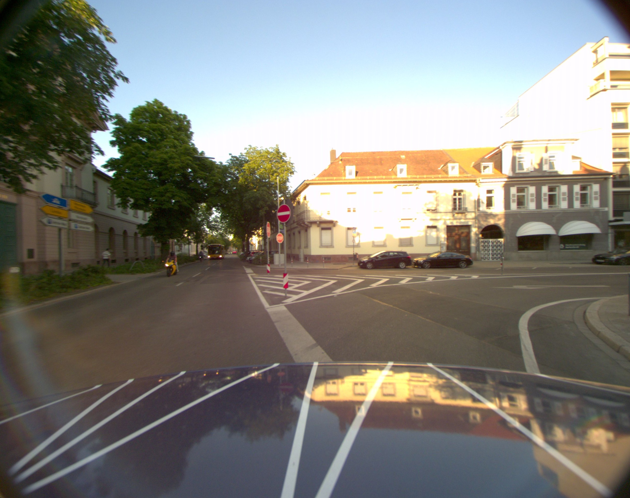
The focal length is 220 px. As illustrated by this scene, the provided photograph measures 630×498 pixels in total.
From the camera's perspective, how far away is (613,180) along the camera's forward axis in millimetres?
22174

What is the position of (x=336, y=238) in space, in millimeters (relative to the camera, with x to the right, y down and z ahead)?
(2032, -1285, 22838)

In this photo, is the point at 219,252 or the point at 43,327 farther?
the point at 219,252

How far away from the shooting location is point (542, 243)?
23.0m

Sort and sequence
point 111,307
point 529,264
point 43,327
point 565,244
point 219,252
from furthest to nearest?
point 219,252 → point 565,244 → point 529,264 → point 111,307 → point 43,327

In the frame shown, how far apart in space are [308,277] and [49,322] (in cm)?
994

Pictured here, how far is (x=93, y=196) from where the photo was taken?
18810 millimetres

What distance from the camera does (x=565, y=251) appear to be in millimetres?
21902

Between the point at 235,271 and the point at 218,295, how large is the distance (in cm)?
1038

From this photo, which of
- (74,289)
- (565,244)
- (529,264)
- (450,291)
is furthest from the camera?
(565,244)

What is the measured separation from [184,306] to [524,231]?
28764mm

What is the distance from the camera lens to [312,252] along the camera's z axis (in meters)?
23.0

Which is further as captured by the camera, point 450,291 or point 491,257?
point 491,257

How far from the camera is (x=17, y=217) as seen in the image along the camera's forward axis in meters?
13.9

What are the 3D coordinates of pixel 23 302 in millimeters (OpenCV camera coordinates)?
(-9302, 1607, 7039)

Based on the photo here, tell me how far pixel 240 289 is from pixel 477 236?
23416 mm

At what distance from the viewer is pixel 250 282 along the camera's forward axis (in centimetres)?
1140

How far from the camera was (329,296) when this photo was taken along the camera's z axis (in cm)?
815

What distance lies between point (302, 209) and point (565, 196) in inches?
1043

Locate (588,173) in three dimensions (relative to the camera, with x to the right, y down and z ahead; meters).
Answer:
(26.79, -7.68, 21.79)

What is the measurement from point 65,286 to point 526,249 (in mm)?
36049

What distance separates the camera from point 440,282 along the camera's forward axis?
10896mm

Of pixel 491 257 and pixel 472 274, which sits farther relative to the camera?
pixel 491 257
